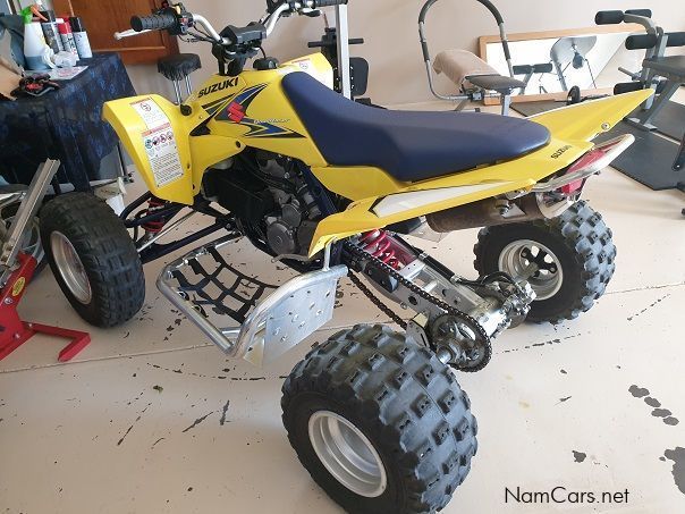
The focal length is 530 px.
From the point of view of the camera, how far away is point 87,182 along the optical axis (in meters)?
2.53

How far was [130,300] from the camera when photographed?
186 centimetres

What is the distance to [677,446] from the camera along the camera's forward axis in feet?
4.68

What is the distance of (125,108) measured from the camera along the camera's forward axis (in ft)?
5.13

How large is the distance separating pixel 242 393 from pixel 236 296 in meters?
0.32

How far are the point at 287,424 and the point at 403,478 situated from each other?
0.34m

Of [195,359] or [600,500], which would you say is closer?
[600,500]

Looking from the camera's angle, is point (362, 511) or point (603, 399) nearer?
point (362, 511)

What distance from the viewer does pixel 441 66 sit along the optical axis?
3.74 metres

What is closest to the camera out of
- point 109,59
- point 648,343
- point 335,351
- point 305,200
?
point 335,351

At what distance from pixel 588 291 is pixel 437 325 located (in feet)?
2.10

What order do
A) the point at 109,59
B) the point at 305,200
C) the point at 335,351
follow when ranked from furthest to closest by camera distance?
the point at 109,59
the point at 305,200
the point at 335,351

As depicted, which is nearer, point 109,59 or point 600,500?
point 600,500

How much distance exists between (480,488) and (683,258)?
1521 millimetres

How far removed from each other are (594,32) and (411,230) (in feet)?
12.9

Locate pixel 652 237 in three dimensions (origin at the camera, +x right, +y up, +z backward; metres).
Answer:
(1.42, 0.09, -2.40)

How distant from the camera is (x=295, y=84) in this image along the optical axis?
138 cm

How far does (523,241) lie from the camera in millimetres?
1781

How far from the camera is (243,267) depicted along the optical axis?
2328 millimetres

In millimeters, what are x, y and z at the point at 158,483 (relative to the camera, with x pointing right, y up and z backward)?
(-491, -604, -1400)

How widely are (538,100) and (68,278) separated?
3826 mm

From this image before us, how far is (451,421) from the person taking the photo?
1115 mm

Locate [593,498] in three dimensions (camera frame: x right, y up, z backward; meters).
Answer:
(0.63, -0.60, -1.31)
